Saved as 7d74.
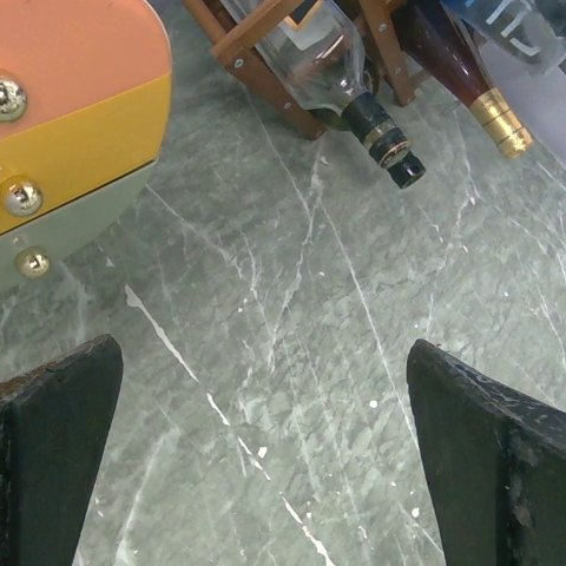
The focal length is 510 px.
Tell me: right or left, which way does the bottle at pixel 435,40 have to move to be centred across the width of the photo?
Left.
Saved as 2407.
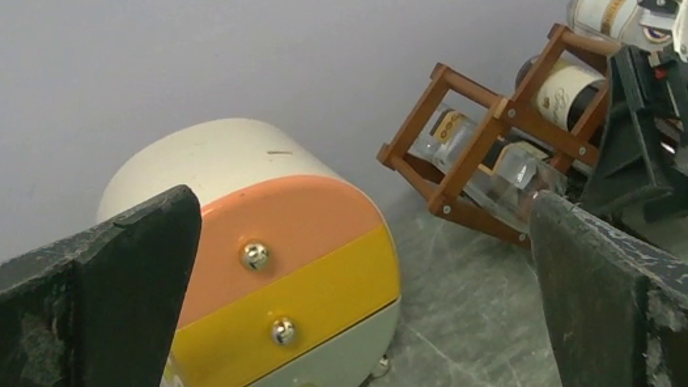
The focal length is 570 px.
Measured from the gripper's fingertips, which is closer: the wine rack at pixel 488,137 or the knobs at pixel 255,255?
The knobs.
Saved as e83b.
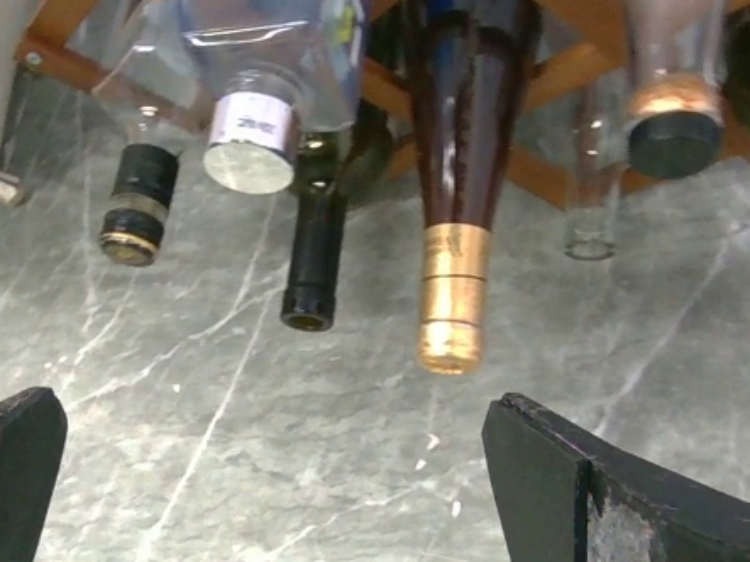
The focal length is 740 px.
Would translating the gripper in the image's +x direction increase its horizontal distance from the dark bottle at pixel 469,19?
No.
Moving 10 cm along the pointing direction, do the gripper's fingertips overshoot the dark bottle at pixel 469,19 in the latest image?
No.
